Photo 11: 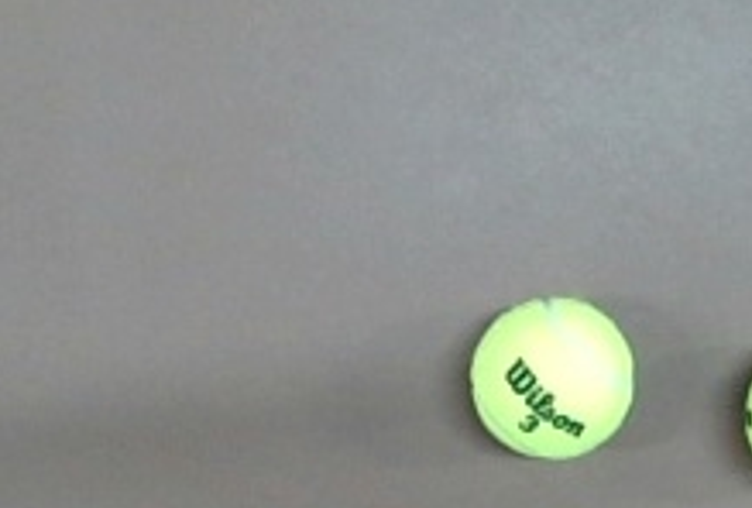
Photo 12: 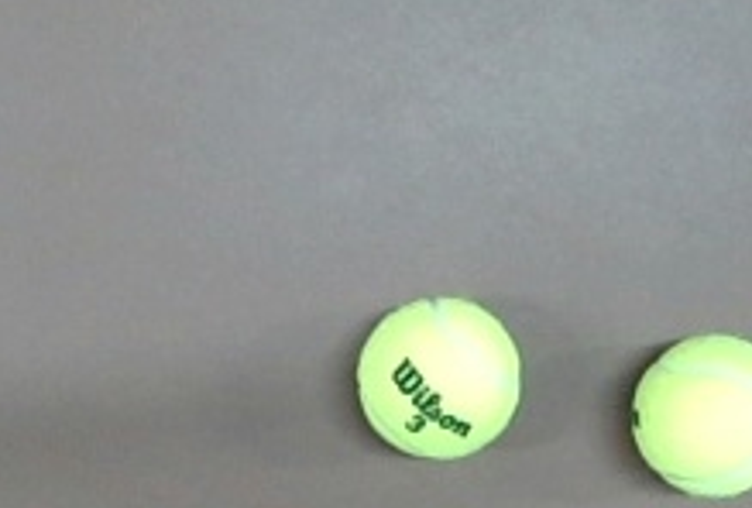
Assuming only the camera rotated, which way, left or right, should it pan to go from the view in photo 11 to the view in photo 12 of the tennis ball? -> right
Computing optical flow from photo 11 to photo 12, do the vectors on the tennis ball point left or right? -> left
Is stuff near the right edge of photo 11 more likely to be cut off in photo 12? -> no
